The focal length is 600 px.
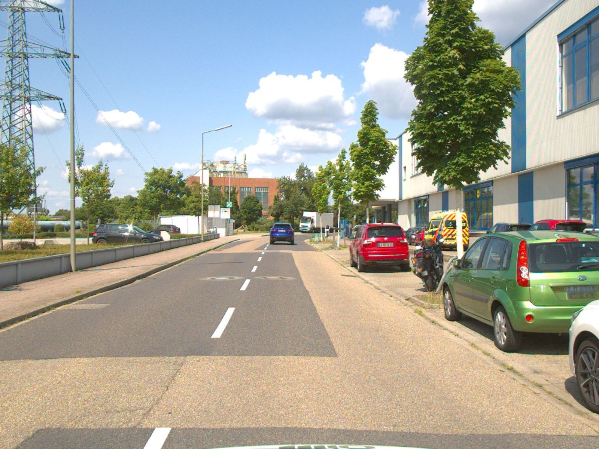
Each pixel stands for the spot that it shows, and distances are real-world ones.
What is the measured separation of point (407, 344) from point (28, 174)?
1858cm

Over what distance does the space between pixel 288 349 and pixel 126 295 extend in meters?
7.54

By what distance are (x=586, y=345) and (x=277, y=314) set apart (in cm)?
590

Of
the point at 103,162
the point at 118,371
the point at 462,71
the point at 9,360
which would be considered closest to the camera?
the point at 118,371

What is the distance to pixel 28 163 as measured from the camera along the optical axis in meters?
22.3

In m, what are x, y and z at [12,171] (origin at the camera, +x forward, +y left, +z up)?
(21.36, 10.17, 1.79)

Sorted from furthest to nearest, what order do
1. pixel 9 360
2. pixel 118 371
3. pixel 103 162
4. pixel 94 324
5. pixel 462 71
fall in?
pixel 103 162 > pixel 462 71 > pixel 94 324 > pixel 9 360 > pixel 118 371

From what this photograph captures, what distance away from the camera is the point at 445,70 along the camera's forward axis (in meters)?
11.9

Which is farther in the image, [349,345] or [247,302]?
[247,302]

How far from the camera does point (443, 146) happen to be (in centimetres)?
1234

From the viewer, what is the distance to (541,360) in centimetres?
733

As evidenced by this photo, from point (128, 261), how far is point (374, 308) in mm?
15663

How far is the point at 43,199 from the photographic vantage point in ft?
72.6

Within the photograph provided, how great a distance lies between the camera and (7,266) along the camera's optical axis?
14.3m

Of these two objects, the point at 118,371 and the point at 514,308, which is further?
the point at 514,308

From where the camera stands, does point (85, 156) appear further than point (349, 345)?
Yes

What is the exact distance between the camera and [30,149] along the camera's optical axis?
22.2m

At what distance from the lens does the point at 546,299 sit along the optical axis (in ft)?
24.1

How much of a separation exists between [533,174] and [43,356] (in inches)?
1069

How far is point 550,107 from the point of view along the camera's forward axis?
27064 mm

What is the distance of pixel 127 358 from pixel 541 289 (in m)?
5.02

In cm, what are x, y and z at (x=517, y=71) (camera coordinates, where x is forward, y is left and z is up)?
(1171, -422, 283)

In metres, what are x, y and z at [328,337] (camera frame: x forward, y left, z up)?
(8.44, -0.41, -1.51)
